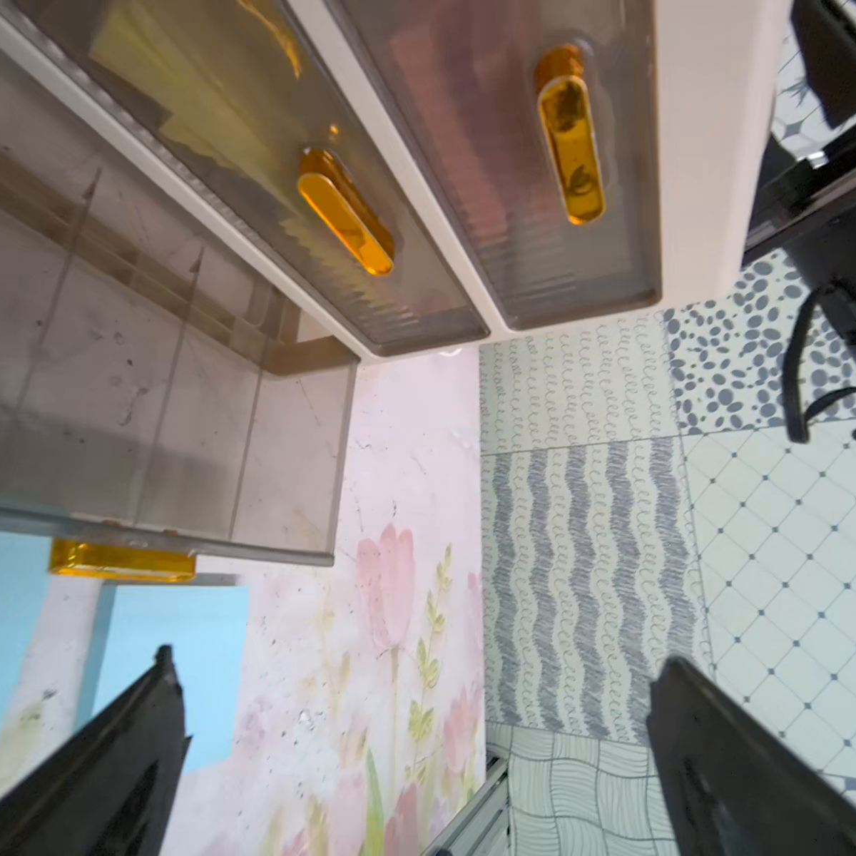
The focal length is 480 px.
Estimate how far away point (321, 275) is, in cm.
21.5
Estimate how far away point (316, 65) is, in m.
0.131
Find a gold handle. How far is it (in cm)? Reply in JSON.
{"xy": [326, 188], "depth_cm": 15.6}
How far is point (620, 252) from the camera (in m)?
0.188
